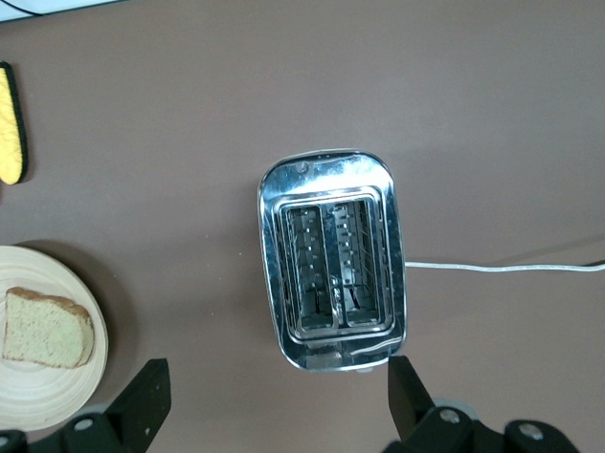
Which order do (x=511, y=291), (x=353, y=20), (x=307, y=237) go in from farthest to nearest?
(x=511, y=291), (x=353, y=20), (x=307, y=237)

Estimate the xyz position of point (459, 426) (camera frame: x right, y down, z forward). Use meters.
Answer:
(0.042, 0.054, 0.099)

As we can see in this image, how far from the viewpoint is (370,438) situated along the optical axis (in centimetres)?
62.4

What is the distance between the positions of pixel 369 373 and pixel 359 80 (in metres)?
0.468

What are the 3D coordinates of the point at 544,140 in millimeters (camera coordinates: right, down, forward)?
(369, -132, 560)

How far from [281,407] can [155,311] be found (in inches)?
10.50

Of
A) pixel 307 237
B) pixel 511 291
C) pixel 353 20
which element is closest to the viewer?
pixel 307 237

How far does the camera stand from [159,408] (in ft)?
0.458

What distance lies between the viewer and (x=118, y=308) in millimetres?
611

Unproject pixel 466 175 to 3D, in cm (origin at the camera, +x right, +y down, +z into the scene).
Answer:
(25.3, -7.9, 56.9)

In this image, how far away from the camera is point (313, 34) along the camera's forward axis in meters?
0.552

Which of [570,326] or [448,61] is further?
[570,326]

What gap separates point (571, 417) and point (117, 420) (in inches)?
29.72

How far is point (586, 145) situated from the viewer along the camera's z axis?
55.9 centimetres

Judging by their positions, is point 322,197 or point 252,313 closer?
point 322,197

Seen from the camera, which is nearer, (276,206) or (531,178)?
(276,206)

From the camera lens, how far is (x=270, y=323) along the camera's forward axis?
605mm

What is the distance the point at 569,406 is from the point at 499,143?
45.3 centimetres

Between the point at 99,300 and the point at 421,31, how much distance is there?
66.4 cm

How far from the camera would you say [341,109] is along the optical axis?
0.563 meters

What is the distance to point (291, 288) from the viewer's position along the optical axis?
41.9 centimetres

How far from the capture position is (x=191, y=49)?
1.833ft

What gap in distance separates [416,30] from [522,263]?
39.5 cm
